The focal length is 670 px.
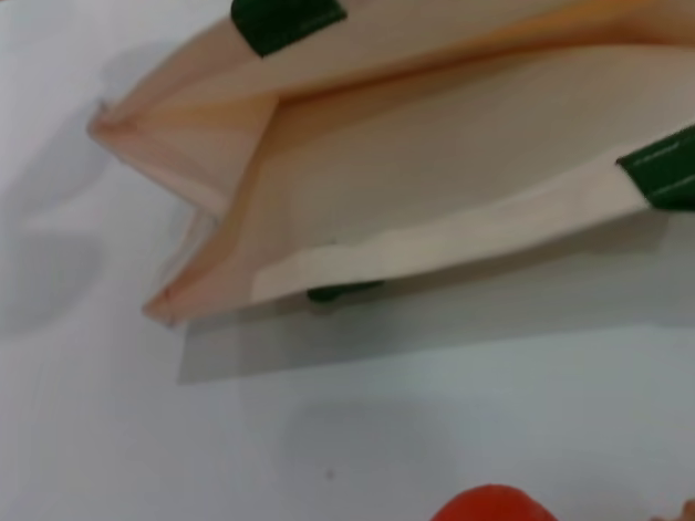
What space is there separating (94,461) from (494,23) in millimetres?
273

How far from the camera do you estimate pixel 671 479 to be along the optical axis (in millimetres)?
250

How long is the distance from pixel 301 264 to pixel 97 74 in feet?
1.065

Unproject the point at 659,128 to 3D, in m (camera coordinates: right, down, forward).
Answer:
(0.142, -0.060, 0.306)

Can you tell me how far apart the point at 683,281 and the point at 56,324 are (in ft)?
1.021

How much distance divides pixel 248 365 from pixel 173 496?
66mm

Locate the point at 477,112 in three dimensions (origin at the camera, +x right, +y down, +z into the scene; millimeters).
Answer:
(70, -80, 359)

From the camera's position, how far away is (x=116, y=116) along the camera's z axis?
26.1cm

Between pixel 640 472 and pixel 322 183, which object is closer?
pixel 640 472

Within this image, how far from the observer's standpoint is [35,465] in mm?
300

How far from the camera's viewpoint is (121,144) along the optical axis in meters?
0.263

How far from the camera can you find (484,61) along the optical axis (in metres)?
0.387

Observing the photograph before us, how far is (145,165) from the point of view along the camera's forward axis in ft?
0.874

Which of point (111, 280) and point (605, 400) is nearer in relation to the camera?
point (605, 400)

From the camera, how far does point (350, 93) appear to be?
0.402 m

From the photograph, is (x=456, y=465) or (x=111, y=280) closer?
(x=456, y=465)

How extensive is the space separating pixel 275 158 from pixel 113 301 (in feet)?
0.380

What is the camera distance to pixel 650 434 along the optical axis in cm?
26.3

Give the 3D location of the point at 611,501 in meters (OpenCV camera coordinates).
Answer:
(0.097, 0.089, 0.248)

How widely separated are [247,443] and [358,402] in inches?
1.99

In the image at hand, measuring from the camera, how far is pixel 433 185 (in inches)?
13.05
